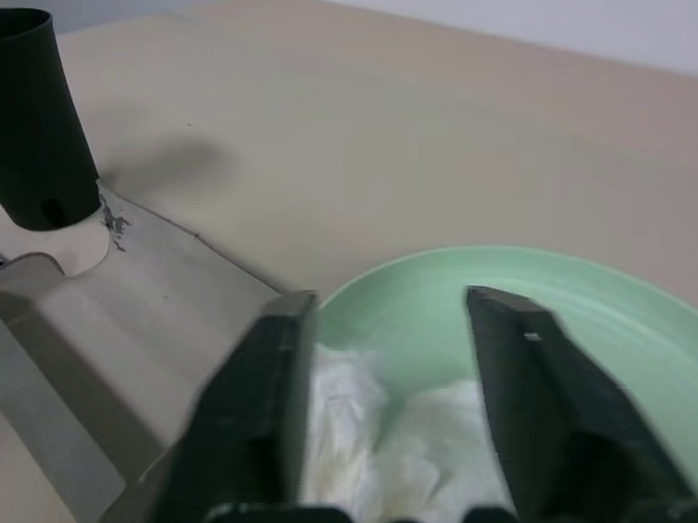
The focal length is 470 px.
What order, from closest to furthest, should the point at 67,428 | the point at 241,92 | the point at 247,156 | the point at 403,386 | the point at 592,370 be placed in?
the point at 592,370
the point at 67,428
the point at 403,386
the point at 247,156
the point at 241,92

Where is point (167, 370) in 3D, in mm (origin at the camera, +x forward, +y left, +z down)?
(213, 83, 50)

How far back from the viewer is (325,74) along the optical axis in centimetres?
48.4

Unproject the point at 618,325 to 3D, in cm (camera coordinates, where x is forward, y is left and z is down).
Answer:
(22.1, -12.6, 3.0)

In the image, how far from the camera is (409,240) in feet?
0.92

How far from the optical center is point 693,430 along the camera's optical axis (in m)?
0.19

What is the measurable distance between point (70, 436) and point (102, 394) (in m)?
0.04

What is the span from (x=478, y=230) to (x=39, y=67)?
0.26 m

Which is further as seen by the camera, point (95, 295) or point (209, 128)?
point (209, 128)

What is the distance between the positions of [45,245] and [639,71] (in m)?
0.58

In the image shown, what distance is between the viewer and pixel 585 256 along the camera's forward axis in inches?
10.79

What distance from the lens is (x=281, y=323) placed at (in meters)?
0.08

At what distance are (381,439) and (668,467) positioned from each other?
117mm

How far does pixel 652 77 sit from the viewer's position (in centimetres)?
49.4

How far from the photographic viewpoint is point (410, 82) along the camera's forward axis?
469 millimetres

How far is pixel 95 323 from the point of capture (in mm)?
233

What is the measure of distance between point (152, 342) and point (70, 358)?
1.47 inches

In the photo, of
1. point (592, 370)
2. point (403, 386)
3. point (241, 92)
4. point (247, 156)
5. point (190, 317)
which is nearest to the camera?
point (592, 370)

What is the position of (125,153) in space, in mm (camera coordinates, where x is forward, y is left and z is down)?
(362, 176, -85)

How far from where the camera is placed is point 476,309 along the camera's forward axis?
9.9 cm

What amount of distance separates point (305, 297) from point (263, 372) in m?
0.03

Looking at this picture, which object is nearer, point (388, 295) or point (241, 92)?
point (388, 295)
